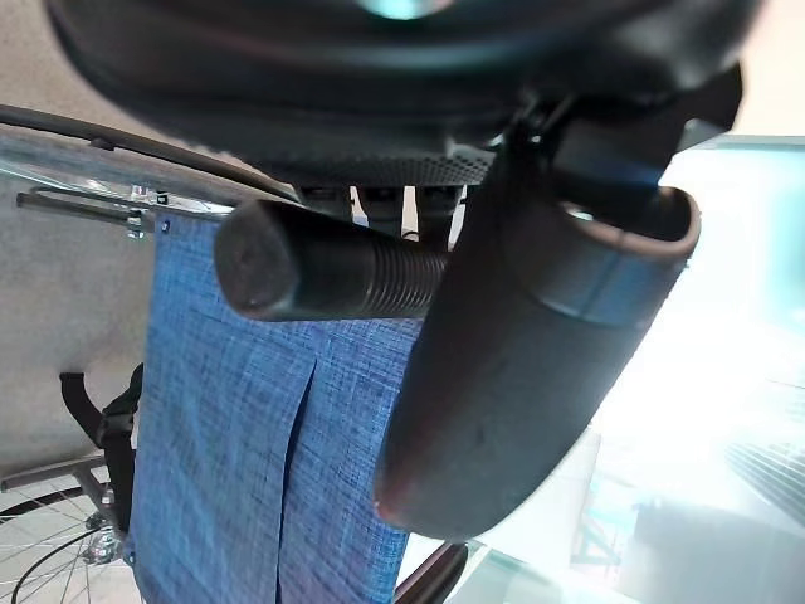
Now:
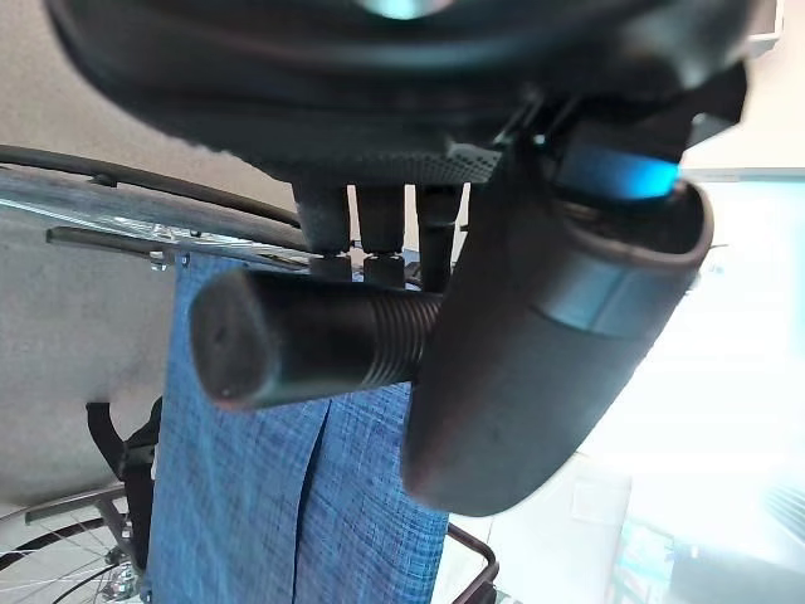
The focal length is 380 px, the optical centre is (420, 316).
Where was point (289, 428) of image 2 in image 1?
[276, 386]
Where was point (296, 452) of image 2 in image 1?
[282, 408]
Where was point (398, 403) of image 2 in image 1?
[382, 358]
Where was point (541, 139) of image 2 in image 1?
on the gripper
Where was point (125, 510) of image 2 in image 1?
[105, 479]
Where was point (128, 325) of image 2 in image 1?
[98, 293]
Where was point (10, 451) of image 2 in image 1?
out of view
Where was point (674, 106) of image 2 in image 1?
on the gripper
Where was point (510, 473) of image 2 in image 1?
on the gripper
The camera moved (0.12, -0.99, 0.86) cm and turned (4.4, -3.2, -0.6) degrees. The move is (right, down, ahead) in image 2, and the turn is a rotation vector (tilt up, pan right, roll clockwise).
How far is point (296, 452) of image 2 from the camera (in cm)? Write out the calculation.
Match in image 1: (282, 408)
Lens distortion: small
Corrected for the turn = (282, 408) rotated by (-4.4, 3.2, 0.6) degrees = (302, 436)
Disparity in y = 436 − 452 = -16 px
Pixels from centre = 436 − 316 = 120 px
Depth = (focal length × move down − pixels from centre × move ahead) / disparity = (380 × (-0.99) − 120 × 0.86) / (-16) = (-376.2 − 103.2) / (-16) = -479.4 / (-16) = 30.0 cm
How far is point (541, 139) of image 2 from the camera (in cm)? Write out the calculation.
Match in image 1: it moves with the camera, so can't triangulate
Depth by eye ≈ 5.1 cm
